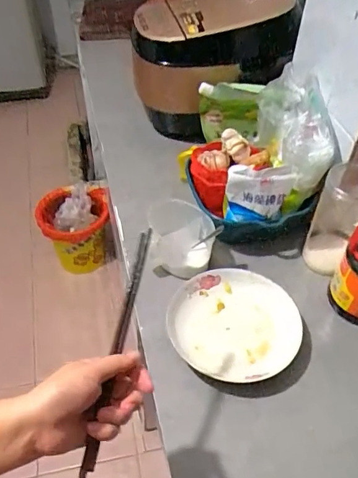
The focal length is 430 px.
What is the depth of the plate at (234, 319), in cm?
64.8
